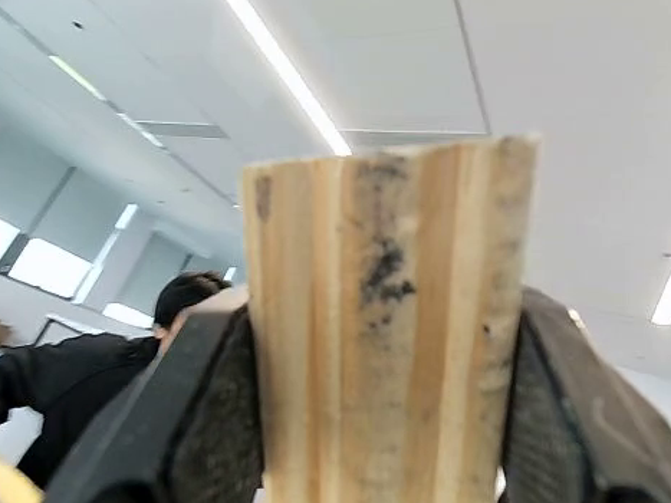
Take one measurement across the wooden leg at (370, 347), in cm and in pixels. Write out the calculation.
Actual size ≈ 4.2 cm
Edges: (257, 347), (512, 347)
Size in the image = 512 − 257 = 255 px
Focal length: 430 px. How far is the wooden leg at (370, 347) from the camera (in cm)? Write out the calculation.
Depth = focal length × actual size / size in the image = 430 × 4.2 / 255 = 7.1 cm
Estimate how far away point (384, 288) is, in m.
0.07
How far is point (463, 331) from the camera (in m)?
0.07
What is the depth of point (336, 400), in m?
0.07
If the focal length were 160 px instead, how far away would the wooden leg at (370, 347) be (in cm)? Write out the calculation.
Depth = focal length × actual size / size in the image = 160 × 4.2 / 255 = 2.6 cm
